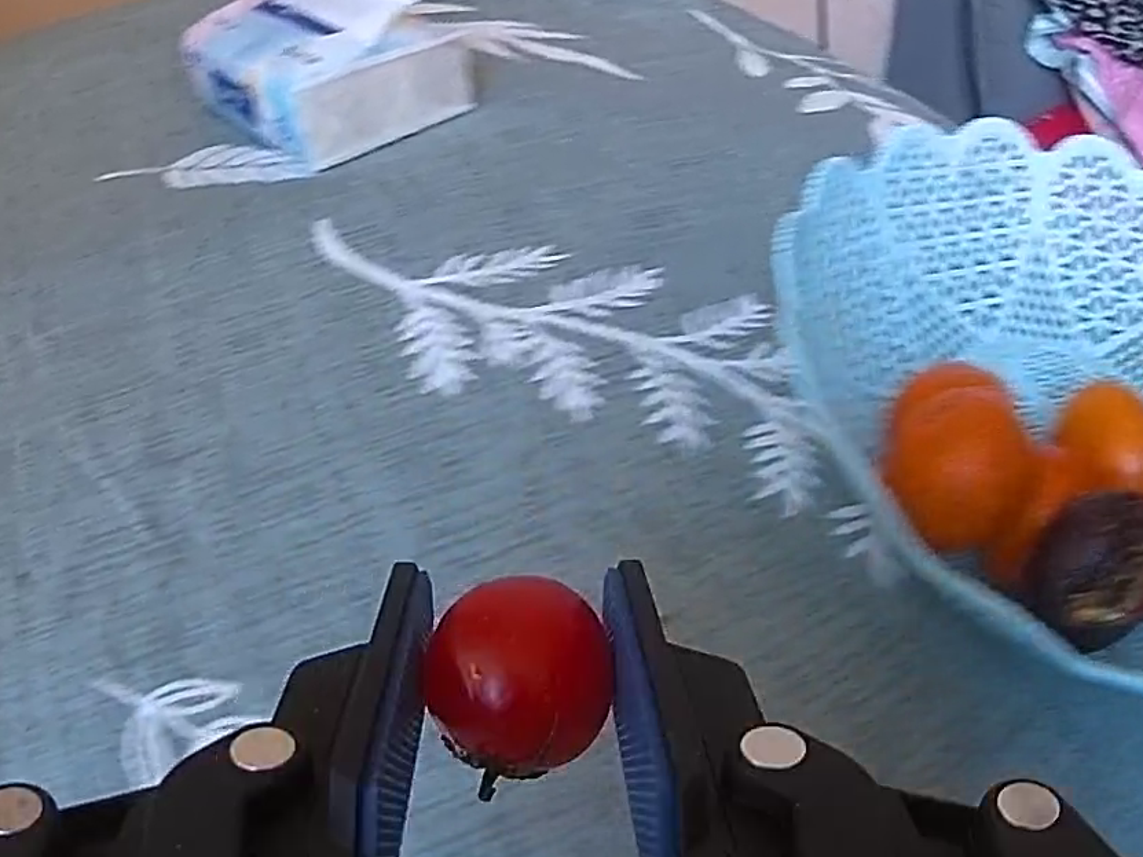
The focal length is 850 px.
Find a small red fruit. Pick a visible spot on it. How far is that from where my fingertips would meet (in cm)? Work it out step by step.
Where the fingertips would meet: at (514, 593), depth ≈ 13.1 cm
Small red fruit: at (513, 652), depth ≈ 10.4 cm
Forward = object depth − fingertip depth = 10.4 − 13.1 = -2.7 cm
Right of the fingertips ≈ 0.0 cm
Down from the fingertips ≈ 0.1 cm
Straight-line distance = √(forward² + right² + down²) = √((-2.7)² + 0.0² + 0.1²) = 2.7 cm
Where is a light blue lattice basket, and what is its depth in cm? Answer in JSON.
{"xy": [1063, 267], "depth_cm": 26.2}
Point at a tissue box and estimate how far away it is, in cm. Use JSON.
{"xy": [253, 57], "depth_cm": 35.5}
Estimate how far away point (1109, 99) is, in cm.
108.3
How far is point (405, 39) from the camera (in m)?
0.353
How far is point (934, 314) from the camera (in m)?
0.262
